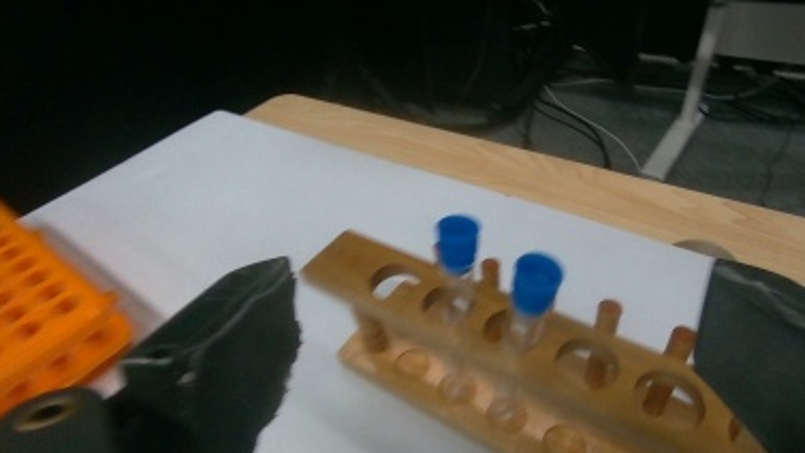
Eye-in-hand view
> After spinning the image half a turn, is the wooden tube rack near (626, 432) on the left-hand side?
yes
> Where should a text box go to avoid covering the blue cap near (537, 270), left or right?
left
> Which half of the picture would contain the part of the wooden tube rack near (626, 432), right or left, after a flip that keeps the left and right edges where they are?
right
